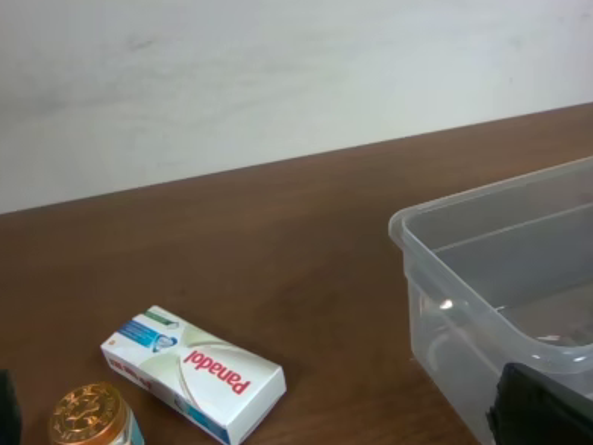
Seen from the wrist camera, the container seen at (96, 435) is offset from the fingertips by 7.9 centimetres to the left.
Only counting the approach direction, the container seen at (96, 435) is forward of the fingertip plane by 9.7 centimetres.
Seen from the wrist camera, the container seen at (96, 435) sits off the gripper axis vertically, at 12.7 centimetres down.
